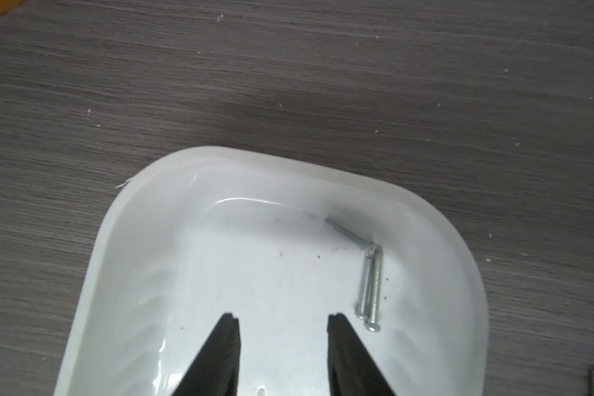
does the small silver screw at (x=372, y=325) fall within 4cm of gripper tips
Options: No | Yes
-> No
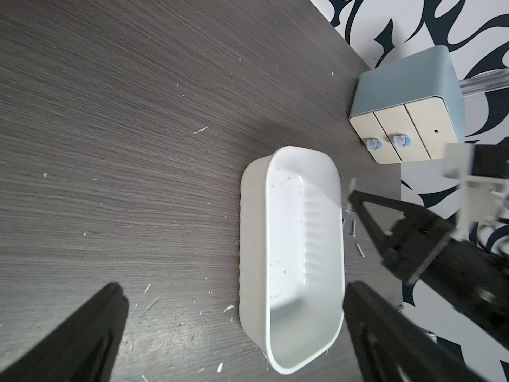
does the white storage box at (x=291, y=249) fall within 23cm of gripper tips
Options: Yes | No
-> No
